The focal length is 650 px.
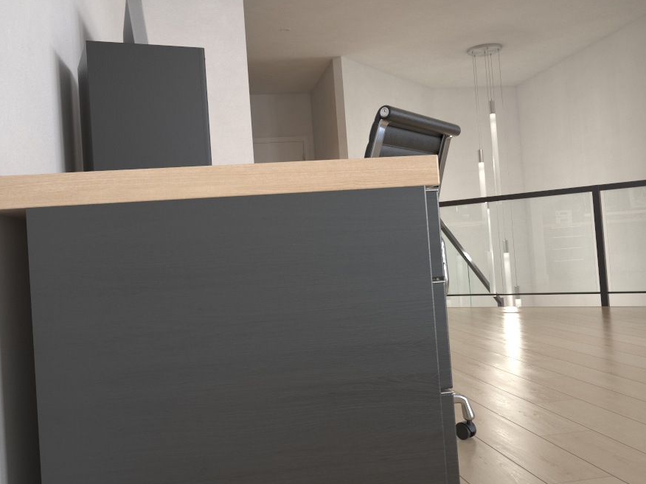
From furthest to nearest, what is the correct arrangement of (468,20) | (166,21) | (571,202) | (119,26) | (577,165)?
(577,165) → (468,20) → (571,202) → (166,21) → (119,26)

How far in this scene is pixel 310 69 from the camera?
749cm

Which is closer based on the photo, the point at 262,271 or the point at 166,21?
the point at 262,271

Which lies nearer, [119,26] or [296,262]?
[296,262]

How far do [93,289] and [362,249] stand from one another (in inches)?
13.8

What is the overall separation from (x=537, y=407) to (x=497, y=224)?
12.2ft

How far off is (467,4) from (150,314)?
5.64m

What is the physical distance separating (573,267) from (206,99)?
4868 mm

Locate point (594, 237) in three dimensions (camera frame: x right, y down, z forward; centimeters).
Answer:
(310, -5, 759)

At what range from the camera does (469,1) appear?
5.73m

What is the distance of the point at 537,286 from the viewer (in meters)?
5.77

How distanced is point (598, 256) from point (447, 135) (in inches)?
156

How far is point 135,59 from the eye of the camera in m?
1.31

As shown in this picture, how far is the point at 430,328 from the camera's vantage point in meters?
0.89

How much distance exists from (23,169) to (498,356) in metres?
2.95

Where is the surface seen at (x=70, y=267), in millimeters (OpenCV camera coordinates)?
(-316, 31, 810)

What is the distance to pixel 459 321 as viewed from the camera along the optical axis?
508 cm

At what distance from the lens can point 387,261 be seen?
0.88 m

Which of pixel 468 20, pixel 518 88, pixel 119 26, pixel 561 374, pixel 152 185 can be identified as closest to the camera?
pixel 152 185

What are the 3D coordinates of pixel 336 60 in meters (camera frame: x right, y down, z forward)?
(0.15, -1.97, 7.08)

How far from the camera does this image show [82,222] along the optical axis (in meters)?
0.81

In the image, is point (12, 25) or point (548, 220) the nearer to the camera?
point (12, 25)

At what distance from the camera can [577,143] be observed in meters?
7.78
